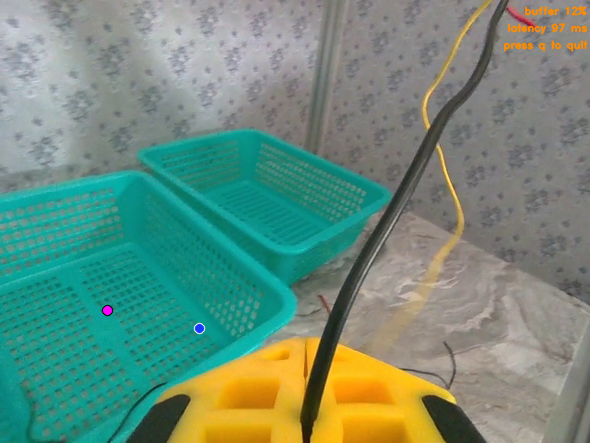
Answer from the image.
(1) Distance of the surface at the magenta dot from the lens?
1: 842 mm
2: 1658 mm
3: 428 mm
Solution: 3
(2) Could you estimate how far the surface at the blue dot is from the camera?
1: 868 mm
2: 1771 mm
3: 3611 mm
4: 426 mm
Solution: 4
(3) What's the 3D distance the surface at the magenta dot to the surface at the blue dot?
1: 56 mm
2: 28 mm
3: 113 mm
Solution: 3
